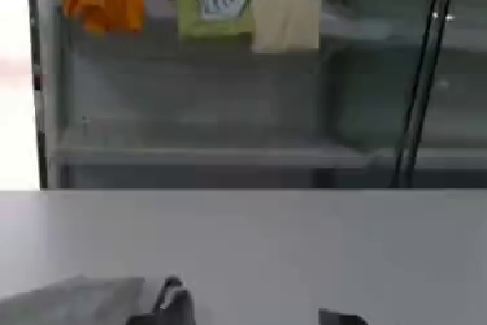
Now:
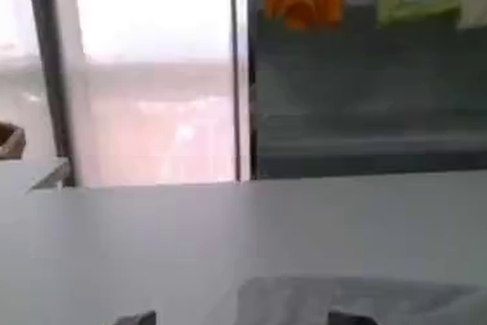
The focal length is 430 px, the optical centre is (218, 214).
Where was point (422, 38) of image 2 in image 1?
[245, 57]
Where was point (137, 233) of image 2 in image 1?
out of view
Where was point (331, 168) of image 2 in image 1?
[158, 176]
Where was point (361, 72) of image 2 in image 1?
[187, 83]
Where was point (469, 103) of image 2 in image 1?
[288, 122]
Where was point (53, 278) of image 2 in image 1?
out of view
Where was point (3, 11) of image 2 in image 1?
out of view
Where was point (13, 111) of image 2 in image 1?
out of view
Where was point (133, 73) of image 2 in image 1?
out of view
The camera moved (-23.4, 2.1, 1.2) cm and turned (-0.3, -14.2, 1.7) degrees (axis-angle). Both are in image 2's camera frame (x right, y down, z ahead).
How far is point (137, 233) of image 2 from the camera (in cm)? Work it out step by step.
Same point in image 1: out of view, so can't triangulate
Depth by eye ≈ 44.6 cm
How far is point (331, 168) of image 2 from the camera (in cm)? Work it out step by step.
Same point in image 1: (158, 176)
Lens distortion: small
Corrected for the turn = (158, 176) rotated by (0.3, 14.2, -1.7) degrees = (264, 174)
Shift in x = 264 − 331 = -67 px
Pixels from centre = 264 − 218 = 46 px
Depth = (focal length × move right − pixels from centre × move ahead) / shift = (430 × (-23.4) − 46 × 1.2) / (-67) = (-10062 − 55.2) / (-67) = -10117.2 / (-67) = 151.0 cm
